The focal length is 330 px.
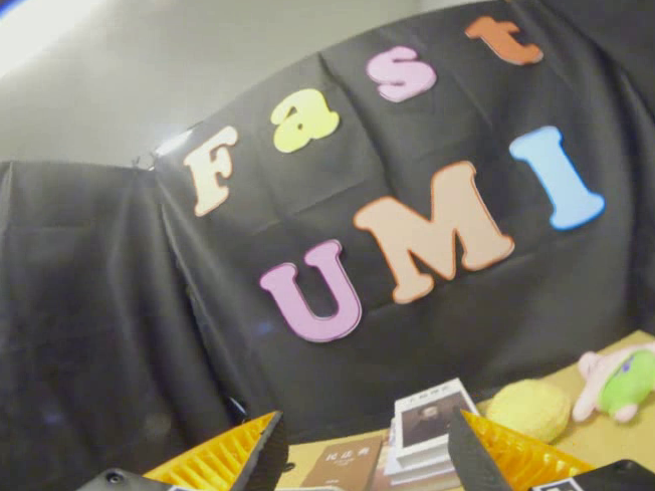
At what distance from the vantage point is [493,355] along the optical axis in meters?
0.797

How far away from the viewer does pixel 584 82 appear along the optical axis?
2.115 feet

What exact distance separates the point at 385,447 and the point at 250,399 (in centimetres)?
61.9

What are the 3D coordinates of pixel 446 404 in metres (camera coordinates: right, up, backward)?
(0.237, -0.367, -0.564)

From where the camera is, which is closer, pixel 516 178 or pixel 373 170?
pixel 516 178

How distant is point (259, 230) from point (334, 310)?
420 mm

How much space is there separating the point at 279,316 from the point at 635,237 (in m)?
1.155

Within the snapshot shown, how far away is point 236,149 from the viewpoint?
1243 mm

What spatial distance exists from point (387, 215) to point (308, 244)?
27.7cm

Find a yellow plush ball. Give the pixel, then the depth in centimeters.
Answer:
(530,409), 41.2 centimeters

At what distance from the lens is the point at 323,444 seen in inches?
30.72

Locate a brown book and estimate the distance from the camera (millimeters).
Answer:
(345, 466), 562 millimeters

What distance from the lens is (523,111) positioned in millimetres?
765

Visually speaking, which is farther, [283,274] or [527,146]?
[283,274]

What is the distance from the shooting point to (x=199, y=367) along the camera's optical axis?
3.415 feet

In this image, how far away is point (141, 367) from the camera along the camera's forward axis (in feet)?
2.880

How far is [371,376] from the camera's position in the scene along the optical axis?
0.951 m

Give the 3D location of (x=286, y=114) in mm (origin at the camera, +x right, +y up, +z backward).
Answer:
(-163, 561, -1140)

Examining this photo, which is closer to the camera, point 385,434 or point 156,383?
point 385,434

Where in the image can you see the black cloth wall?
(53, 317)
